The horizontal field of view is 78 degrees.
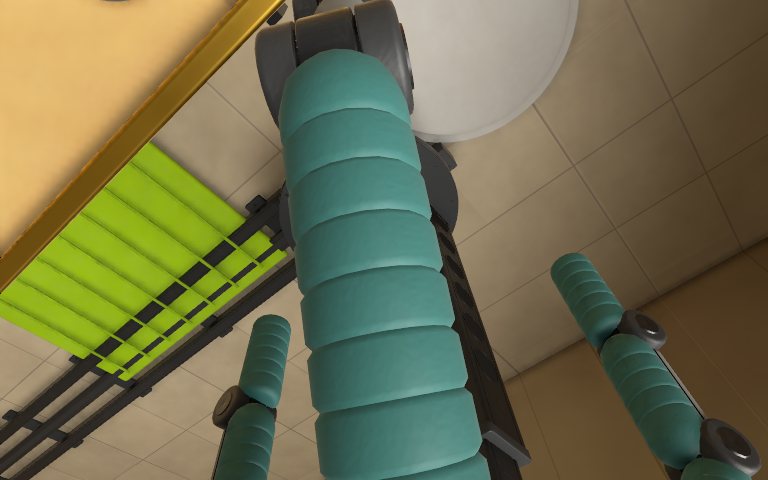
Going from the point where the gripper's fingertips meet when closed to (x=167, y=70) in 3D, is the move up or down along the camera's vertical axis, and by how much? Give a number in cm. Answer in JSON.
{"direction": "up", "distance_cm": 10.7}

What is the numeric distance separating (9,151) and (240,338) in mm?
1440

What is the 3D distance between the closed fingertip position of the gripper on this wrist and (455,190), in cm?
97.0

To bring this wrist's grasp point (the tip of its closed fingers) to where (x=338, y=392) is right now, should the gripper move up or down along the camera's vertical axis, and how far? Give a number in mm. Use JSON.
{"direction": "down", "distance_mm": 19}

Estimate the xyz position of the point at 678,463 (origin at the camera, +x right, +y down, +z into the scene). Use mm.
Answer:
(77, 58, 124)

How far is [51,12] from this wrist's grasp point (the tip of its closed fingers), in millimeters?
272

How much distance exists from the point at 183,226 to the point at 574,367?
1.452 m

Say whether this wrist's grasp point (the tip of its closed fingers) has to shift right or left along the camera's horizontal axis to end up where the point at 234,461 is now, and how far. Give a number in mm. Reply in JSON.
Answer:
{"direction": "left", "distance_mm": 52}

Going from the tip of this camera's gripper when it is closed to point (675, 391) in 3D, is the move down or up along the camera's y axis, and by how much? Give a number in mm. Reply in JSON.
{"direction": "down", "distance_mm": 48}

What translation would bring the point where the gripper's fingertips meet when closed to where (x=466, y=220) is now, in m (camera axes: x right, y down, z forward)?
(0.251, -0.055, 1.302)

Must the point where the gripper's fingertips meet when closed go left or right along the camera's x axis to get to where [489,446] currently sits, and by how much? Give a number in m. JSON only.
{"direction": "right", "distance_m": 0.133}

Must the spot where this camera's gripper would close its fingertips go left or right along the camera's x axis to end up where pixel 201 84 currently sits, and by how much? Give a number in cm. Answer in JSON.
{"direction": "left", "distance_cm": 12.4}

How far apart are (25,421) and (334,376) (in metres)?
2.320

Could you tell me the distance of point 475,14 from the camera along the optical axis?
1122mm

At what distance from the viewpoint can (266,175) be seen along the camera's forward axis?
1.340 m

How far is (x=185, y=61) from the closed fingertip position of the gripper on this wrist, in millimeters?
208

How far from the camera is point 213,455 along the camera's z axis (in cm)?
208.4

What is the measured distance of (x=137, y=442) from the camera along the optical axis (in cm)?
199.1

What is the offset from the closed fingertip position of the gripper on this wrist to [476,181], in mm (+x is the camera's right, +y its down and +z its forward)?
(267, -168, 1226)

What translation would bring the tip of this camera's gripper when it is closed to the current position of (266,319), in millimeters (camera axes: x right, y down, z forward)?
(-54, 38, 17)
